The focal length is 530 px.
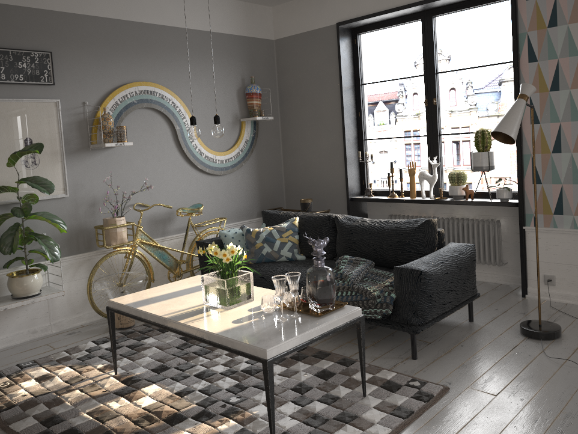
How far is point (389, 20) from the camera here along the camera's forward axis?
522 centimetres

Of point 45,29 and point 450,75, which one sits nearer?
point 45,29

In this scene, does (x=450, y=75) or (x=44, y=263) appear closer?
(x=44, y=263)

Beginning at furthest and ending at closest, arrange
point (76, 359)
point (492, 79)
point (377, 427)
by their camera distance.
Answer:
point (492, 79) → point (76, 359) → point (377, 427)

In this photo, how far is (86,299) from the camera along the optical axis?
15.1 ft

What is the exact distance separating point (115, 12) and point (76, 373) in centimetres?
305

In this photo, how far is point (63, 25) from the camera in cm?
431

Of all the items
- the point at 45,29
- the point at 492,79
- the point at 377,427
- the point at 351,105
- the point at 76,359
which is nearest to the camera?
the point at 377,427

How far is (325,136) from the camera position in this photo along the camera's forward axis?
5.76 m

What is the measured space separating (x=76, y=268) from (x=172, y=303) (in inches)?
67.6

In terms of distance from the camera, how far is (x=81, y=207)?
453 cm

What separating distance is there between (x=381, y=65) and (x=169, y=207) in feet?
126

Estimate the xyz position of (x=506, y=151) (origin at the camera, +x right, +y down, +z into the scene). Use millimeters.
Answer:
(14410, -4315, 34963)

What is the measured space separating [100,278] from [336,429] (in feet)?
8.20

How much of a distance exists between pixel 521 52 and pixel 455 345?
2.40m

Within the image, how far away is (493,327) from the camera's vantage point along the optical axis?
3.88m

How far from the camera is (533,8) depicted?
13.5 ft

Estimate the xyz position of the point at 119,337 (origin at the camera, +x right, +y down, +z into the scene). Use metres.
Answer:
(-1.30, 0.92, 4.15)

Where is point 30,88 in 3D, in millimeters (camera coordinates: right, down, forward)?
(-2055, -1023, 4158)

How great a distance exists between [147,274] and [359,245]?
6.37 feet

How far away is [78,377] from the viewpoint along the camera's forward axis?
3452 mm

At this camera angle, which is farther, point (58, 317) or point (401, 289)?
point (58, 317)

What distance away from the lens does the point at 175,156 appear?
518cm
